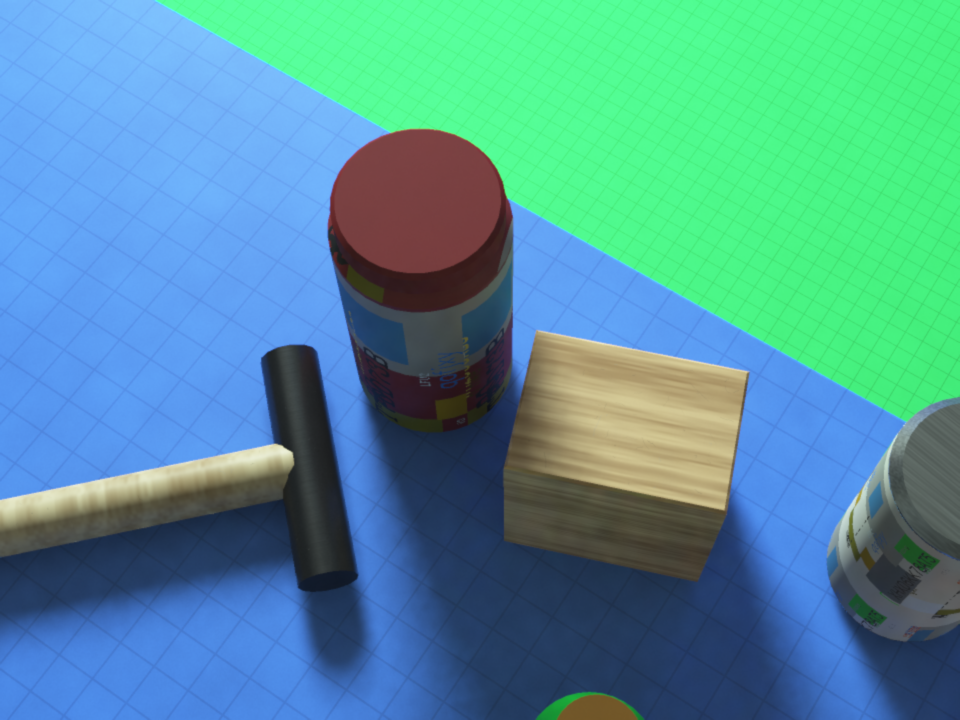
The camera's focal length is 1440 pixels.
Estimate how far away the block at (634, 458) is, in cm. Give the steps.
Physical size ≈ 8.7 cm
Endpoints: (512, 434), (731, 478)
Size in the image = √((731 - 512)² + (478 - 434)²) = 223 px
Distance = focal length × physical size / size in the image = 1440 × 8.7 / 223 = 56.2 cm
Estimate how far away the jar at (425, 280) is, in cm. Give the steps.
Physical size ≈ 7.0 cm
Endpoints: (337, 280), (512, 280)
Size in the image = 512 - 337 = 175 px
Distance = focal length × physical size / size in the image = 1440 × 7.0 / 175 = 57.6 cm
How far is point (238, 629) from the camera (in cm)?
63.0
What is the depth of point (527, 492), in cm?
57.9
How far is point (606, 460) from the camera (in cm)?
56.0
